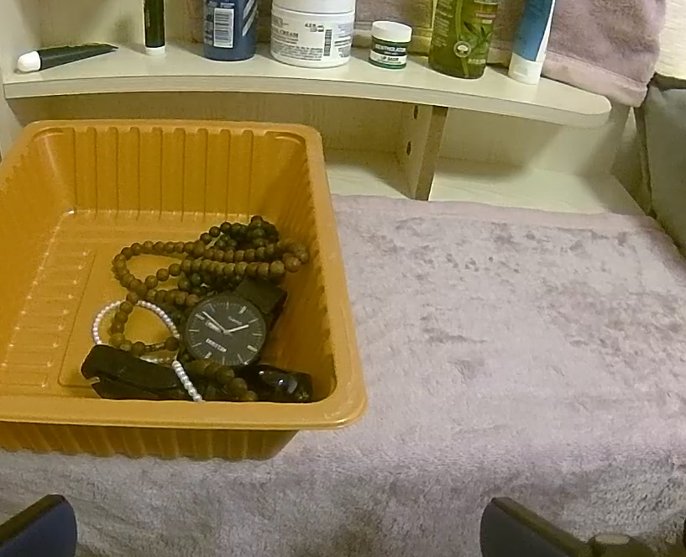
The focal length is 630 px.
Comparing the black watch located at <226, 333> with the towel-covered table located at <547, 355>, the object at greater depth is the towel-covered table.
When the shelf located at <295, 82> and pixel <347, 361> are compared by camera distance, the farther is the shelf located at <295, 82>.
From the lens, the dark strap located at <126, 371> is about 0.271 m away.
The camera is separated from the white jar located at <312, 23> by 0.432 m.
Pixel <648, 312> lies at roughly 0.428 m from the camera.
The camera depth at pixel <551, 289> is 0.430 m.
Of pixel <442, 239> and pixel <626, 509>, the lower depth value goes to pixel <626, 509>.
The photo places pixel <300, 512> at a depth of 0.305 m.
